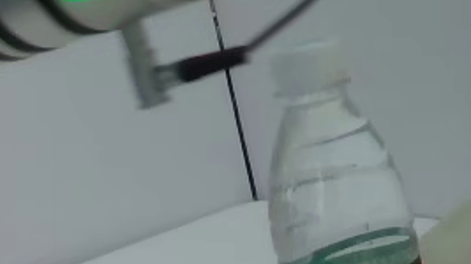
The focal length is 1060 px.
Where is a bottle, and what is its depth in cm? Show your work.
Location: (341, 220)
Edges: (277, 255), (412, 226)
Span in the image = sqrt((412 - 277)**2 + (255 - 226)**2) = 138 px
Actual span ~ 5.7 cm
Depth = focal length * actual span / span in the image = 1060 * 5.7 / 138 = 43.8 cm
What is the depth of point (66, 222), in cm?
90.3
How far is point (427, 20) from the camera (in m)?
0.767
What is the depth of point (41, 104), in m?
0.900
